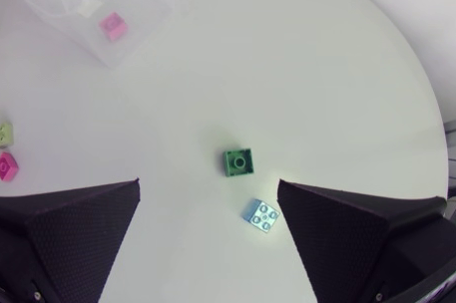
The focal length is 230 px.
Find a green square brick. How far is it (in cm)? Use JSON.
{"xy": [236, 158], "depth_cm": 26.7}
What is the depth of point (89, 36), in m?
0.30
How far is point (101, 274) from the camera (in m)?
0.06
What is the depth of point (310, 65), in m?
0.34
